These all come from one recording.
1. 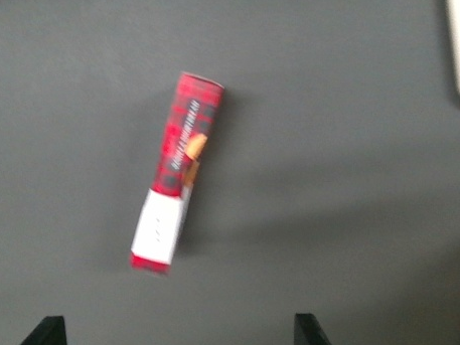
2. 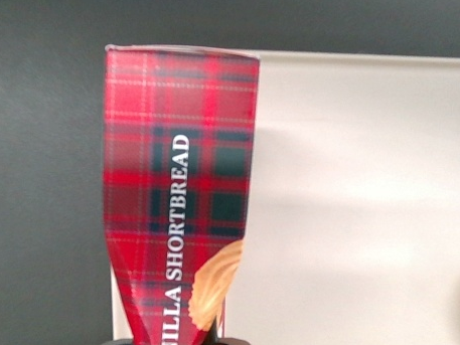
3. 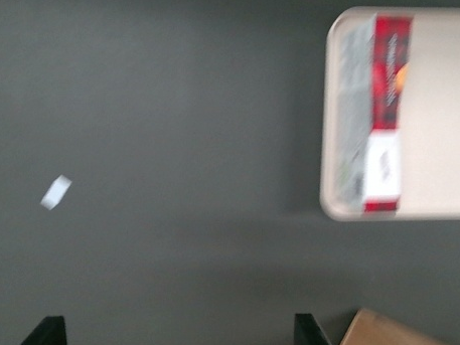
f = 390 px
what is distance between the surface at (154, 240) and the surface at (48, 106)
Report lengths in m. around 0.219 metres
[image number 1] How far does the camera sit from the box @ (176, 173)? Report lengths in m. around 0.384 metres
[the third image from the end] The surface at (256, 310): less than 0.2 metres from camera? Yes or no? no
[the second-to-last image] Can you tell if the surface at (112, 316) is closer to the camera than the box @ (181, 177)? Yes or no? no
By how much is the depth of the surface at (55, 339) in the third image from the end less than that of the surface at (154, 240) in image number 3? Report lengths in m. 0.383 metres
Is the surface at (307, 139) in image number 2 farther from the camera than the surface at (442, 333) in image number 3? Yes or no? no
